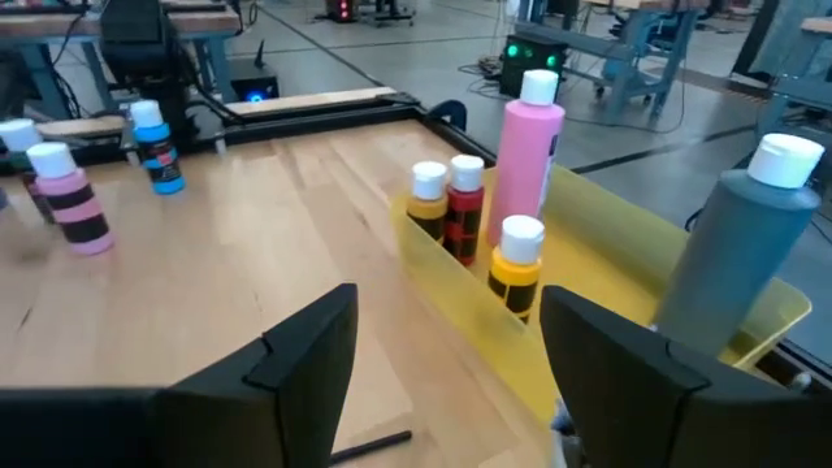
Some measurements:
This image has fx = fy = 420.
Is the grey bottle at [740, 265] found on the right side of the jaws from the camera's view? yes
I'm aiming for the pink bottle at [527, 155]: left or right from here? right
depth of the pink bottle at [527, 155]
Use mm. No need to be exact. 357
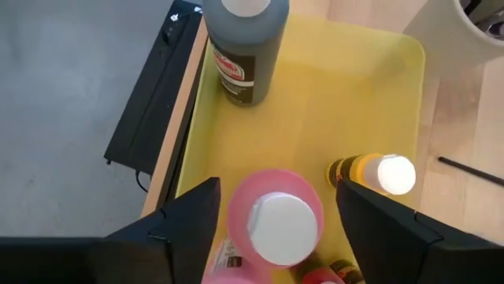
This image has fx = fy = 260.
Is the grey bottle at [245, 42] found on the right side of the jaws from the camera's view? no
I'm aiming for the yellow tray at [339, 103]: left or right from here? right
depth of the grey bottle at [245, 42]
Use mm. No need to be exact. 142
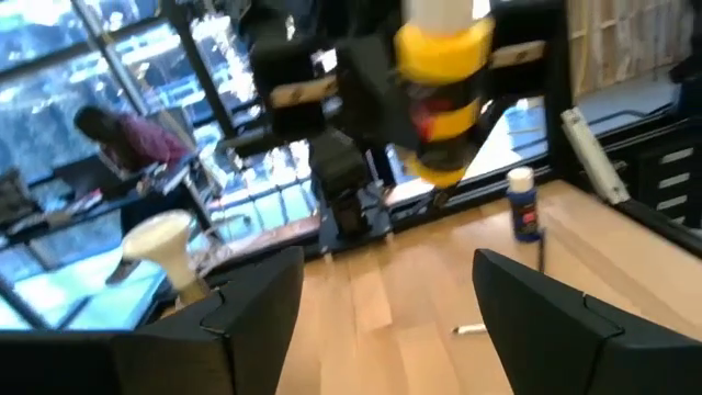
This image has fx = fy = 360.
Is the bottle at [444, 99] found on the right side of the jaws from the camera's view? yes
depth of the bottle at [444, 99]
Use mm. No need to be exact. 140
